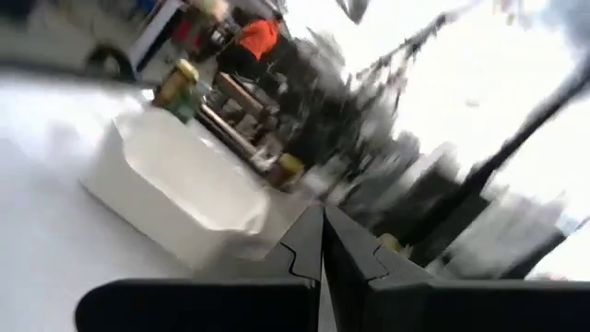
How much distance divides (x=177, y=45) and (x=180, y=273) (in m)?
5.41

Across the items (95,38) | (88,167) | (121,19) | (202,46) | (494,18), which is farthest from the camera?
(202,46)

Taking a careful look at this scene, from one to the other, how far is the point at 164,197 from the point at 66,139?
0.527 feet

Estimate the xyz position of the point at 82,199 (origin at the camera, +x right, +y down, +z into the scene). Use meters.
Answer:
(-0.220, 0.032, 0.303)

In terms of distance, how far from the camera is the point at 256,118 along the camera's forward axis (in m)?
1.80

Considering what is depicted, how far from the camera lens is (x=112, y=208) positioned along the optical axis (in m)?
0.32

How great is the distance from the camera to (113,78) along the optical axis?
559mm

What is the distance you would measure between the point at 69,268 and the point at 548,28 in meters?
3.18

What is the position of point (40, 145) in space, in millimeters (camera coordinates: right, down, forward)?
(-276, -25, 317)

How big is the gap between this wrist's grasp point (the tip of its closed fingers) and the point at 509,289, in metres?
0.08

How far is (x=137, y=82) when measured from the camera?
2.053ft

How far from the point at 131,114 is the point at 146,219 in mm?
127

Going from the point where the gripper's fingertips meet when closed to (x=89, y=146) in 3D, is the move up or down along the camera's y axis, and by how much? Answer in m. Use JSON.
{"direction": "up", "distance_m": 0.048}

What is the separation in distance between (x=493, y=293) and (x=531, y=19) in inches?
121.86

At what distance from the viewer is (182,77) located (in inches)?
23.54

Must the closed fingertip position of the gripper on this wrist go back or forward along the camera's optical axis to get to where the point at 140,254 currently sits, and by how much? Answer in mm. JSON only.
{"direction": "forward", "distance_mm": 193}

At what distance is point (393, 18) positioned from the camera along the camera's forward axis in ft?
9.48

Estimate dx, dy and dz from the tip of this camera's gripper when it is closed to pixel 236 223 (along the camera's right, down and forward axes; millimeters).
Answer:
(-95, 59, 312)

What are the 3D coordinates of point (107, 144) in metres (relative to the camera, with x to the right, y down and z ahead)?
(-0.190, -0.024, 0.297)

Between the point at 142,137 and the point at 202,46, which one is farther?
the point at 202,46

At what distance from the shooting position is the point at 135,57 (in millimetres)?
2614

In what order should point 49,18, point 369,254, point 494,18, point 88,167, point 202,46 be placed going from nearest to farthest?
1. point 369,254
2. point 88,167
3. point 494,18
4. point 49,18
5. point 202,46

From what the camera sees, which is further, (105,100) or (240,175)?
(105,100)

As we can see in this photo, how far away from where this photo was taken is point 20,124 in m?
0.32

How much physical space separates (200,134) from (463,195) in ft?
2.17

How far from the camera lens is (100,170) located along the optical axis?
306 mm

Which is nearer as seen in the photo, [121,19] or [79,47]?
[79,47]
